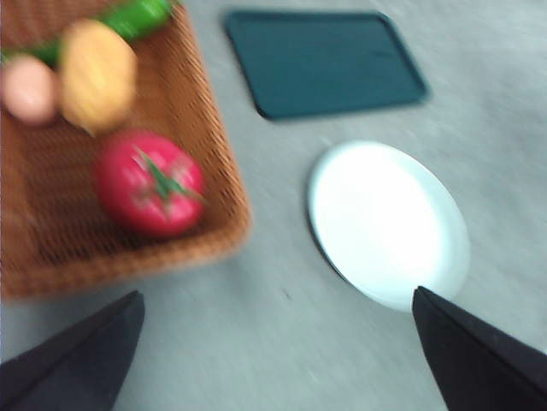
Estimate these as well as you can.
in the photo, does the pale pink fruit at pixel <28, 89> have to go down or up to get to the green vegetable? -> up
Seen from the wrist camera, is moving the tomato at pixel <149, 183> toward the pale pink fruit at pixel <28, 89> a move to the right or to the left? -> left
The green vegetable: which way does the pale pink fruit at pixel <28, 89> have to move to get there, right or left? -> right
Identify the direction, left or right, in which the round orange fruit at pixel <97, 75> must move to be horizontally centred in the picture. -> right
